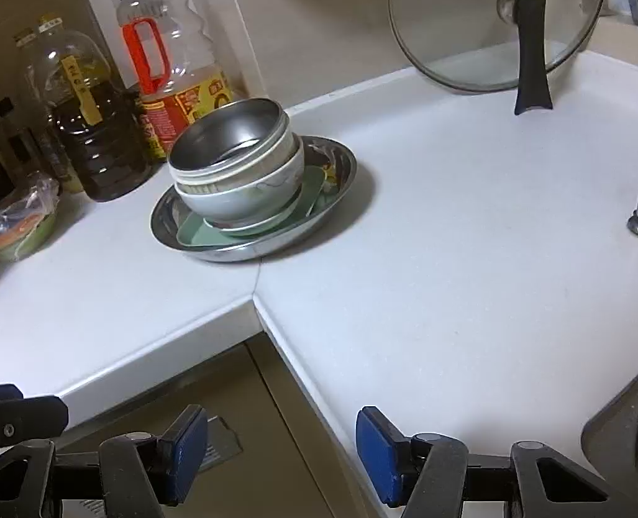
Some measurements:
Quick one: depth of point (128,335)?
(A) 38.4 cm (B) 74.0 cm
A
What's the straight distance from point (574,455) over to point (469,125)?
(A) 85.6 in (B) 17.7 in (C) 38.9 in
B
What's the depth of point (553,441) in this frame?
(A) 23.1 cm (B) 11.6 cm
A
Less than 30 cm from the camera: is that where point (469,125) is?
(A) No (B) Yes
A
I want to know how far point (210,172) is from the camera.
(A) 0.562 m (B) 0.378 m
B
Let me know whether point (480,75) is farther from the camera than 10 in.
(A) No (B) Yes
B
